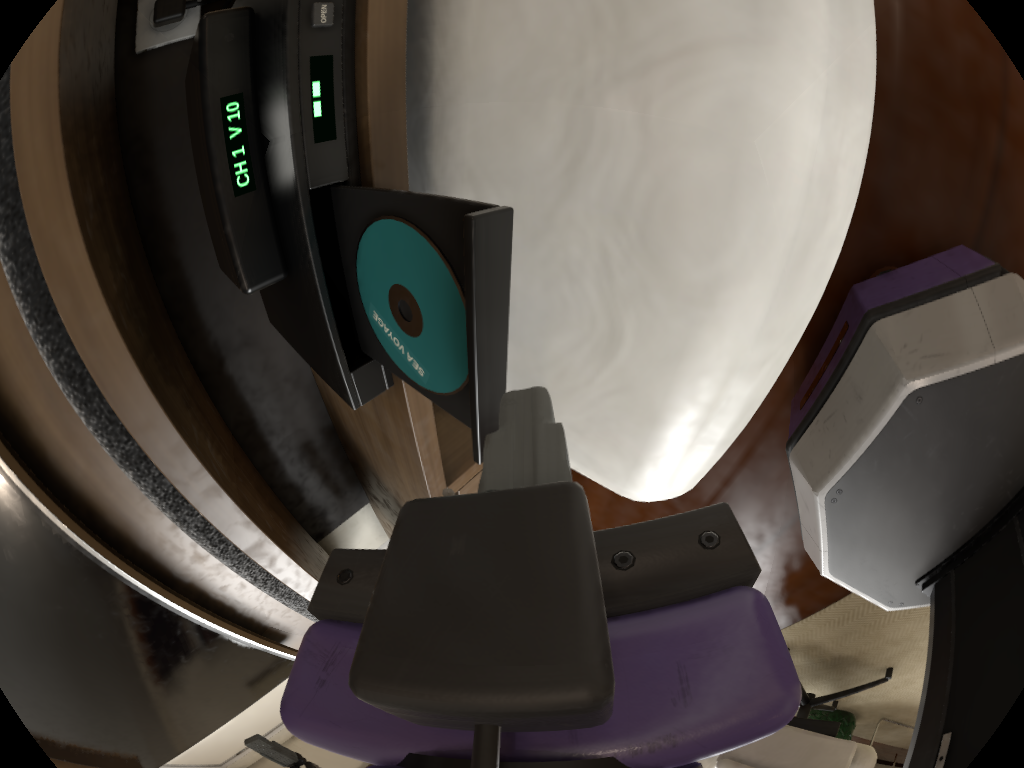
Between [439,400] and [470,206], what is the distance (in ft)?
0.455

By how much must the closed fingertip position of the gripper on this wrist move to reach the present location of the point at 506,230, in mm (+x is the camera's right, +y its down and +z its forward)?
(-10, -75, -23)

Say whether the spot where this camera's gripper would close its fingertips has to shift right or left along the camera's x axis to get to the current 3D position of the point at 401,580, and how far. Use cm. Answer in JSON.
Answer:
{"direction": "left", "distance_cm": 2.3}

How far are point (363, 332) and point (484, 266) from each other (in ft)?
0.581

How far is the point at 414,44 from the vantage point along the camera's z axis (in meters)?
0.175

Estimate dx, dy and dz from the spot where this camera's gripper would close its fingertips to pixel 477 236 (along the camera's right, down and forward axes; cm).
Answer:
(-2.1, -6.8, -3.4)

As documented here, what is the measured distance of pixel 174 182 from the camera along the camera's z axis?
24.2 cm

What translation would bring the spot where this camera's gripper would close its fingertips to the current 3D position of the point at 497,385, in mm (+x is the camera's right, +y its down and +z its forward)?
(-15, -13, 28)

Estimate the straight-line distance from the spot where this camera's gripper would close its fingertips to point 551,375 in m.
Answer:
0.124

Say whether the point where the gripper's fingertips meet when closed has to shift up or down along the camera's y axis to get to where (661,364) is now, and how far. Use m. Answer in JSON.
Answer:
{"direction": "up", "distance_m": 0.026}

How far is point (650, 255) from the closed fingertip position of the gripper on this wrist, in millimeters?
109

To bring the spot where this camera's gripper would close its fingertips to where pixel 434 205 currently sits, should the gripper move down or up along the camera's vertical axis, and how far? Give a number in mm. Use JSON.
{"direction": "up", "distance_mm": 97}

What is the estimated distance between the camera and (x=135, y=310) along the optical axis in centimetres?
15.0

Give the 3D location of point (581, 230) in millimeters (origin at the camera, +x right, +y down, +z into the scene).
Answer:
(40, -89, 193)

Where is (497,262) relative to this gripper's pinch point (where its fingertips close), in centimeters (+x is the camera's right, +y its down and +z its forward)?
(-1.4, -6.3, -1.8)

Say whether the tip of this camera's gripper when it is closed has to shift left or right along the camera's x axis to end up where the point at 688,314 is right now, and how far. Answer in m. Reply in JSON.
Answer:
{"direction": "right", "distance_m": 0.091}

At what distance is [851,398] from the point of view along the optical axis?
0.853ft

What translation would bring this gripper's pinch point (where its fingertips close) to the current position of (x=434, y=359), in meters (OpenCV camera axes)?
(-0.055, -0.029, 0.058)

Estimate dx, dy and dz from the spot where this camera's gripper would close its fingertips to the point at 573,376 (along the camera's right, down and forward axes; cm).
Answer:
(3.8, -1.9, 10.6)

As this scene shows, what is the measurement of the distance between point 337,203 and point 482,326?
0.156 m
